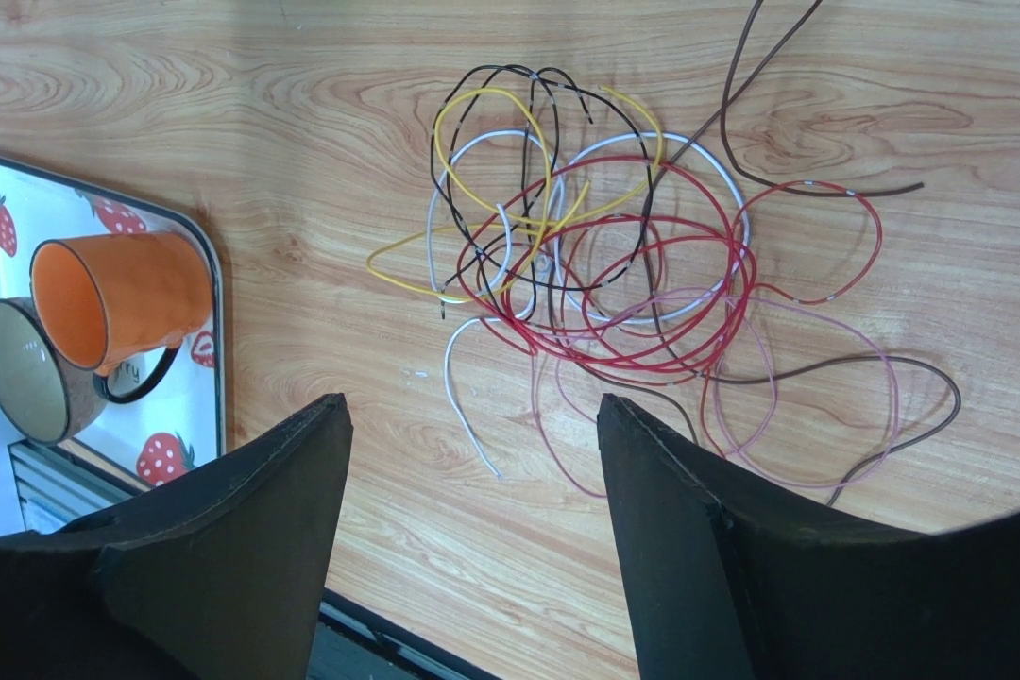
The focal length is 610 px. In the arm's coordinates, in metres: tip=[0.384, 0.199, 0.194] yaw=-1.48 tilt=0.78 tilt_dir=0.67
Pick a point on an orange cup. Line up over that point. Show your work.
Orange cup: at (124, 296)
Where the gripper would land: (649, 292)
Gap right in the picture ~ -0.320 m
Gap up in the picture ~ -0.016 m
Picture right, in the arm's axes = (cos(yaw), sin(yaw)) = (cos(-1.48), sin(-1.48)) = (0.091, -0.996)
Picture up, in the arm's axes = (-sin(yaw), cos(yaw)) = (0.996, 0.091)
Move = gap right * picture right + gap up * picture up = -0.320 * (0.091, -0.996) + (-0.016) * (0.996, 0.091) = (-0.045, 0.317) m
Target = tip + move = (0.384, 0.199) + (-0.045, 0.317) = (0.339, 0.516) m
Distance to move = sqrt((-0.045)**2 + 0.317**2) = 0.320 m
Lined up before the move (within 0.02 m)? 0.320 >= 0.02, so no
